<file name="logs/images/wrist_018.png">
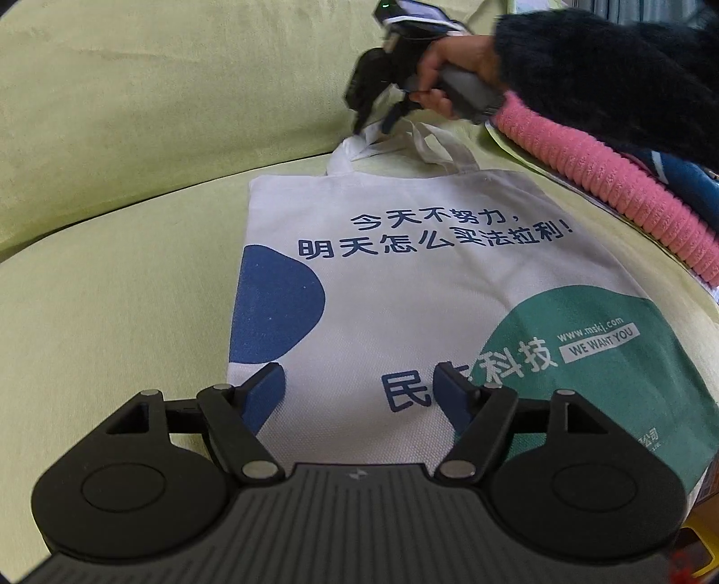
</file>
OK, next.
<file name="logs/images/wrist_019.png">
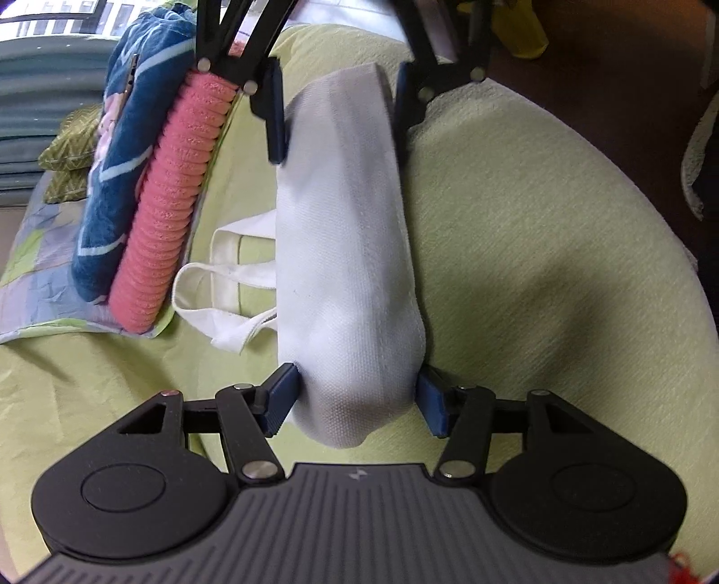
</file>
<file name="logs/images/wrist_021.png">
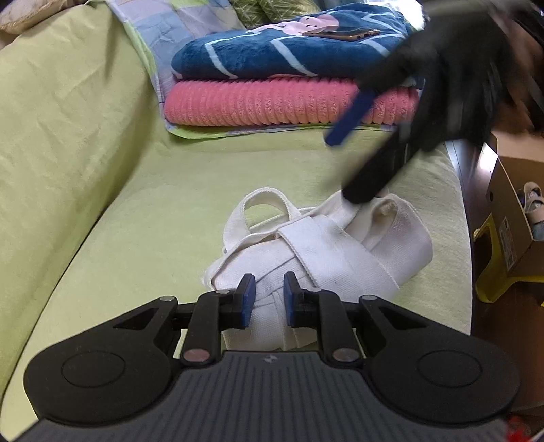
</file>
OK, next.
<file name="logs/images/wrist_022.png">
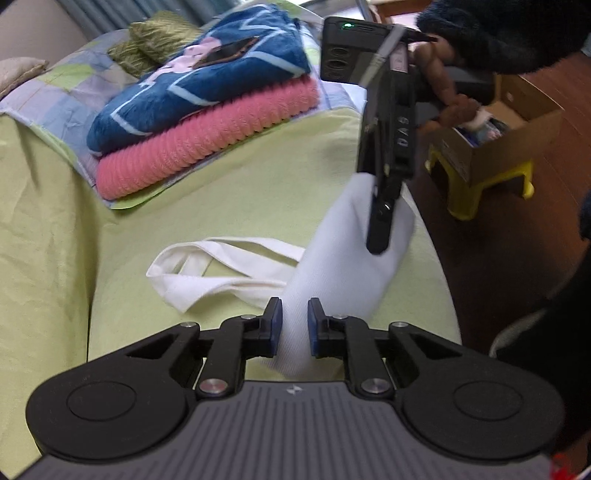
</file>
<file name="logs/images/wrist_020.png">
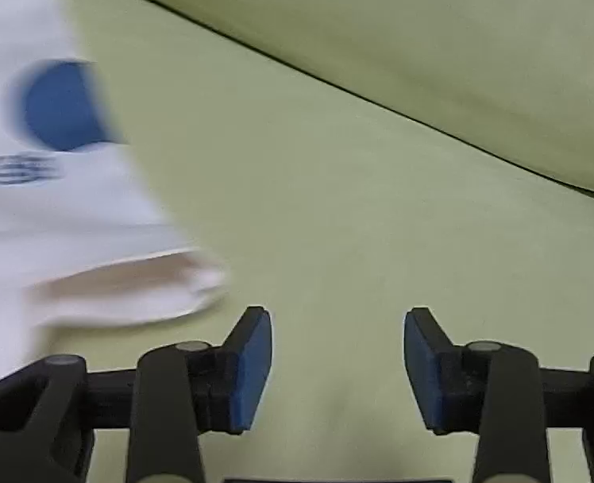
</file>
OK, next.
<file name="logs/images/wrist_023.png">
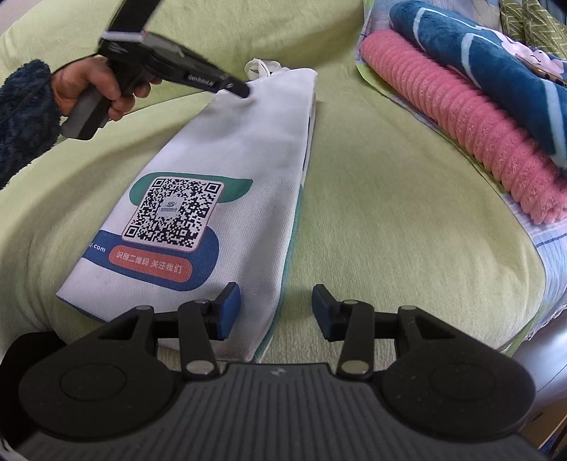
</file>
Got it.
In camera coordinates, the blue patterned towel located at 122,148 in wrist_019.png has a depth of 316 millimeters.
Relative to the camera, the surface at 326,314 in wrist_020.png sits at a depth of 267 millimeters.
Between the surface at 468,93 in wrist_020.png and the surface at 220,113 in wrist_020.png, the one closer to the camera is the surface at 220,113 in wrist_020.png.
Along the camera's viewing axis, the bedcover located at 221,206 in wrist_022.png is 410 millimeters out.
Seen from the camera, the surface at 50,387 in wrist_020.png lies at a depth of 83 millimeters.
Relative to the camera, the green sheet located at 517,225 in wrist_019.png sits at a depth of 128 millimeters.
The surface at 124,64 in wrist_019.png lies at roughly 330 millimeters from the camera.
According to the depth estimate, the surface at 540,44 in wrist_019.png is 398 millimeters from the camera.
